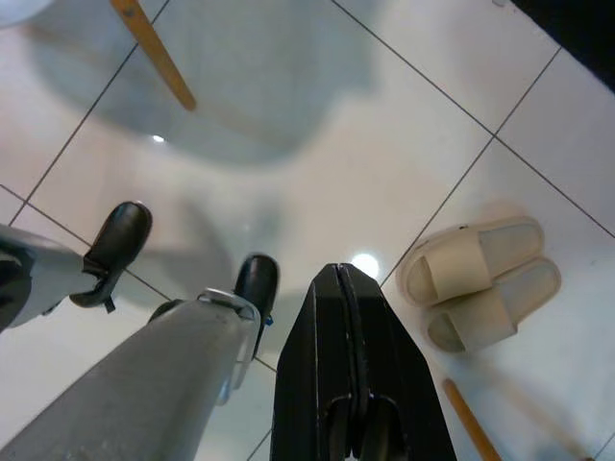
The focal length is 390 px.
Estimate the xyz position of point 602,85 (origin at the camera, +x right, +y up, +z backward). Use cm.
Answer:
(52.0, 24.7, -67.9)

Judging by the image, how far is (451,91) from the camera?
0.66m

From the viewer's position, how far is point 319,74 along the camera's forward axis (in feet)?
2.14

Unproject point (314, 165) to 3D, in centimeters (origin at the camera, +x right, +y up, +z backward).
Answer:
(1.3, 10.3, -66.1)

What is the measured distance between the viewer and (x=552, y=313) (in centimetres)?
69.7

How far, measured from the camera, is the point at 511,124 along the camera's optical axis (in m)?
0.67

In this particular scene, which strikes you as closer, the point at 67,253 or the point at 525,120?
the point at 67,253

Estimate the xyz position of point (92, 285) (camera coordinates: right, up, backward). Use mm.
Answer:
(-321, -89, -578)

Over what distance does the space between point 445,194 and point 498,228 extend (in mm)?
102

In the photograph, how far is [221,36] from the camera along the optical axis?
63.7cm

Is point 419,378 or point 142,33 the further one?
point 142,33

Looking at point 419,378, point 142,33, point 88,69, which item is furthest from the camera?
point 88,69

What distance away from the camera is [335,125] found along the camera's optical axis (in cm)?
65.8

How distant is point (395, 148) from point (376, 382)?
63.6 centimetres

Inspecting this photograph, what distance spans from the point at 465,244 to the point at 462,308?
0.10 meters

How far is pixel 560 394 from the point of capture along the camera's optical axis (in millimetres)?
724

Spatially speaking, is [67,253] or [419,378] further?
[67,253]

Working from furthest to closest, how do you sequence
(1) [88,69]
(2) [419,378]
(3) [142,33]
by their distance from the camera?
(1) [88,69] → (3) [142,33] → (2) [419,378]

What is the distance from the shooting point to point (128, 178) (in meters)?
0.66

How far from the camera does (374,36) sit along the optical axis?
25.67 inches

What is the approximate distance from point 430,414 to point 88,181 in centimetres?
71.1

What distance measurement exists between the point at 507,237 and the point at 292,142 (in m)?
0.40

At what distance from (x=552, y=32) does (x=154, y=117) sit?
2.262ft
